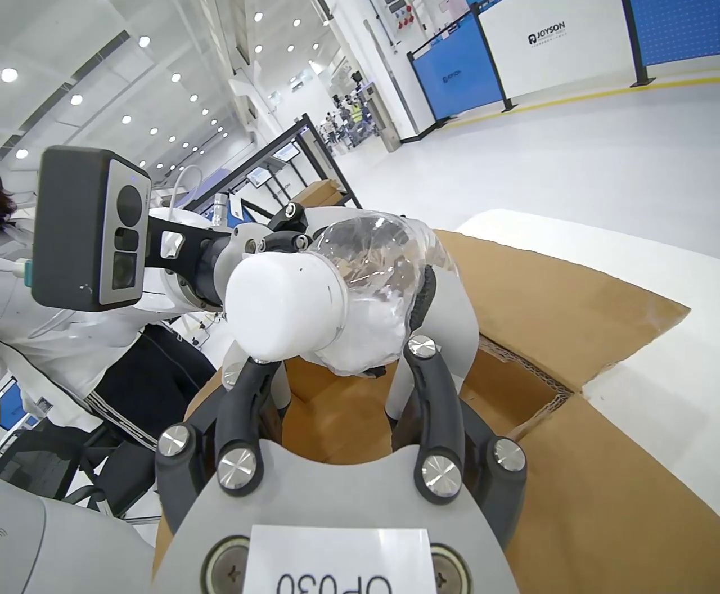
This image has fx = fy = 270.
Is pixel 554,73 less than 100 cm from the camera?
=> No
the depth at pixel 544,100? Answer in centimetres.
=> I'd estimate 241.2 cm.
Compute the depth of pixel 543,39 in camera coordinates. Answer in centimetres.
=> It's 205.2 cm away.
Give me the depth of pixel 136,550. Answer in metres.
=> It's about 0.319 m away.
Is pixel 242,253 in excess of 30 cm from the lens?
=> No
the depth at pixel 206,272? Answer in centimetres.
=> The depth is 19.6 cm.
